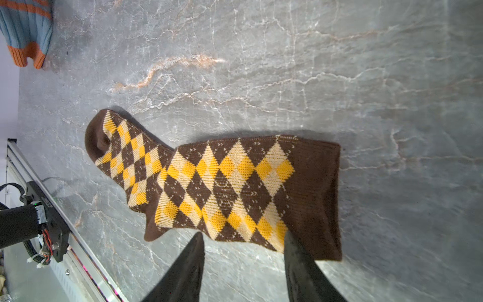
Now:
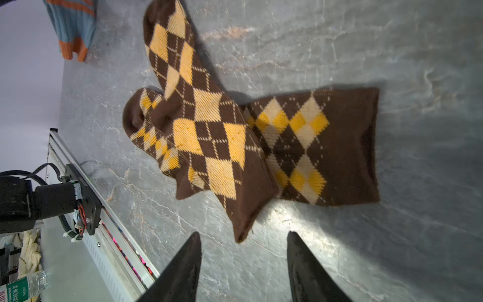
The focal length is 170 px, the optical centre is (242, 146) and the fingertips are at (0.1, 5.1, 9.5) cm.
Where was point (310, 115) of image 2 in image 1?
[276, 161]
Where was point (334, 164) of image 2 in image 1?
[300, 219]
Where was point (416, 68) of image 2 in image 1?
[383, 127]
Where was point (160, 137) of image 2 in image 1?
[127, 166]
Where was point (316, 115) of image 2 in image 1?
[281, 161]
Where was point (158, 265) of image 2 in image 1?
[132, 299]
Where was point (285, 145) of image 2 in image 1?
[251, 191]
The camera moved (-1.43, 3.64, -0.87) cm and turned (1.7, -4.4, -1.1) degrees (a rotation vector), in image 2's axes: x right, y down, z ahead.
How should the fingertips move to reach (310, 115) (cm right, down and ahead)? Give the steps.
Match in image 1: (276, 161)
Lens distortion: small
Corrected for the turn = (276, 161) rotated by (-1.7, 4.4, 1.1) degrees = (290, 167)
Disparity in y = 167 - 115 = 52 px
Pixels from centre = 167 - 146 = 21 px
Depth = (focal length * move down - pixels from centre * move ahead) / disparity = (170 * 3.64 - 21 * (-0.87)) / 52 = (618.8 - (-18.27)) / 52 = 637.07 / 52 = 12.3 cm
Right of the camera = (x - centre x) * depth / focal length = (310 - 242) * 12.3 / 170 = 4.9 cm
Down from the camera = (y - centre y) * depth / focal length = (115 - 146) * 12.3 / 170 = -2.2 cm
Offset = (right, down, depth) - fingertips = (4.9, -2.2, 12.3) - (0.1, 5.1, 9.5) = (4.8, -7.3, 2.8) cm
Between the fingers? no
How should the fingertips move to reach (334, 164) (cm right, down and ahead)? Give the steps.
Match in image 1: (300, 219)
Lens distortion: small
Corrected for the turn = (300, 219) rotated by (-1.7, 4.4, 1.1) degrees = (314, 229)
Disparity in y = 229 - 164 = 65 px
Pixels from centre = 229 - 146 = 83 px
Depth = (focal length * move down - pixels from centre * move ahead) / disparity = (170 * 3.64 - 83 * (-0.87)) / 65 = (618.8 - (-72.21)) / 65 = 691.01 / 65 = 10.6 cm
Right of the camera = (x - centre x) * depth / focal length = (334 - 242) * 10.6 / 170 = 5.7 cm
Down from the camera = (y - centre y) * depth / focal length = (164 - 146) * 10.6 / 170 = 1.1 cm
Offset = (right, down, depth) - fingertips = (5.7, 1.1, 10.6) - (0.1, 5.1, 9.5) = (5.6, -4.0, 1.1) cm
Between the fingers? no
